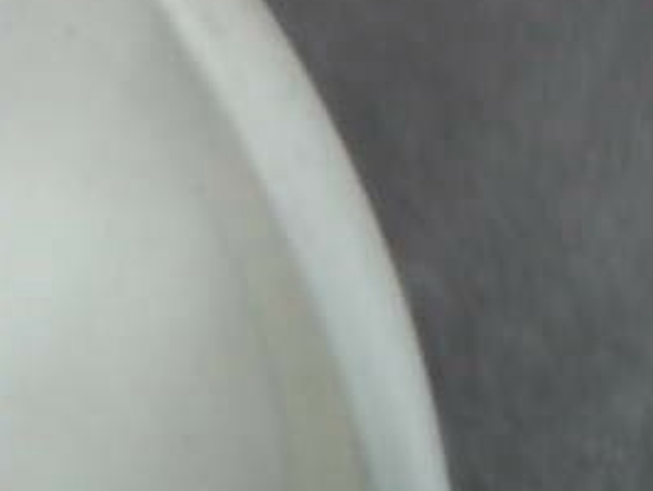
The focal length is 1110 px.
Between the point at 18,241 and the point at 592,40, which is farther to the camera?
the point at 592,40

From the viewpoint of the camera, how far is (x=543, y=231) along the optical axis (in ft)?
0.871

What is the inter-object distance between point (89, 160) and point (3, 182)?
2.1 cm

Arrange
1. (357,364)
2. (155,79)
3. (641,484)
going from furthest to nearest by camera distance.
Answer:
(641,484) → (155,79) → (357,364)

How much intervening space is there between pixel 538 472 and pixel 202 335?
13.8cm

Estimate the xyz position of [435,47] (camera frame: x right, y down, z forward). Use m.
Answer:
(0.027, -0.049, 0.276)

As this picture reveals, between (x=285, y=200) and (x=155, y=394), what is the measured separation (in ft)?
0.263

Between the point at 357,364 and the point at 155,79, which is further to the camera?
the point at 155,79

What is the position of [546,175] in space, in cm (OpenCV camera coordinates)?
(5.3, -1.7, 26.6)

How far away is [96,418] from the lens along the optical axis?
0.172m

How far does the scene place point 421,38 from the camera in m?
0.277

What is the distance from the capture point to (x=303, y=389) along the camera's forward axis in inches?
5.66

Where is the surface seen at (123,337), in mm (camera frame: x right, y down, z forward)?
(-29, 13, 162)

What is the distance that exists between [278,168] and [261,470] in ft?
0.244

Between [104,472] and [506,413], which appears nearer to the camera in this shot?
[104,472]

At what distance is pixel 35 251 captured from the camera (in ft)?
0.557

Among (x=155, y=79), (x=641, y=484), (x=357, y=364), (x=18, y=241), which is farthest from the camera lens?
(x=641, y=484)

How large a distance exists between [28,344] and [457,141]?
12.9 cm

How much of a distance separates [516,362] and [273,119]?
0.620 ft

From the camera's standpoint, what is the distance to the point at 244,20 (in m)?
0.091

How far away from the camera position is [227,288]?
14.6cm

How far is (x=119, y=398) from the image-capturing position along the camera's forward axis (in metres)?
0.167

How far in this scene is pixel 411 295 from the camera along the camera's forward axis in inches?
10.80
